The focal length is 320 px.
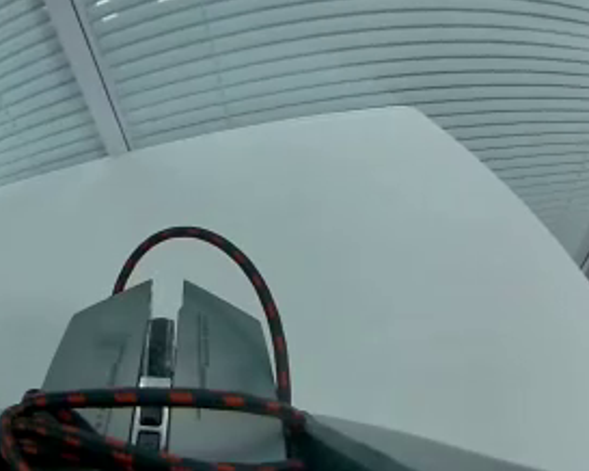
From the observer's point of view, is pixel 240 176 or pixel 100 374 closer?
pixel 100 374

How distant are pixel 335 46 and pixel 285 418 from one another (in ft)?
1.210

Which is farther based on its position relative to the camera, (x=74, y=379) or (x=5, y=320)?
(x=5, y=320)

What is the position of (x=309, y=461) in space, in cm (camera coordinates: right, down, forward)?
(0.9, 6.7, 9.2)

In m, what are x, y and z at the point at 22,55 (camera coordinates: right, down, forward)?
(-0.296, -0.228, 0.264)

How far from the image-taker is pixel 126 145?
1.160ft

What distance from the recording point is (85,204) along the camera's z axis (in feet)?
0.921

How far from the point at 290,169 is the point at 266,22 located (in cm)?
16.7

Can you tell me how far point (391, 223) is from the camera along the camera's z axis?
251 mm

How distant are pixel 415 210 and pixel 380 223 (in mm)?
32

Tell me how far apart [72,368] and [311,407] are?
0.115 meters

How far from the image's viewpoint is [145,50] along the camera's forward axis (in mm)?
309

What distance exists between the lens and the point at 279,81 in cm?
36.2

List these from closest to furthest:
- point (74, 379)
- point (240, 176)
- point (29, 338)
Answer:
point (74, 379) → point (29, 338) → point (240, 176)

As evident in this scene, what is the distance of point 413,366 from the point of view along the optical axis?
0.569 ft

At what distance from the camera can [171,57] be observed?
1.052 ft

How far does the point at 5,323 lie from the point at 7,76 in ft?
1.044

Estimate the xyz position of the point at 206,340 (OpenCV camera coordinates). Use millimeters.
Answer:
(-28, 36, 105)

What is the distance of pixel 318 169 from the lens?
0.998ft

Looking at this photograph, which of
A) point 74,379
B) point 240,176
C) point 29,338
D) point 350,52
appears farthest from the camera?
point 350,52

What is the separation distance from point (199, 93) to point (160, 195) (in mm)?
144

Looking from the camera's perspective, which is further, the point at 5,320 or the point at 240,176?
the point at 240,176

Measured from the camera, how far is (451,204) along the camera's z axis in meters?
0.266
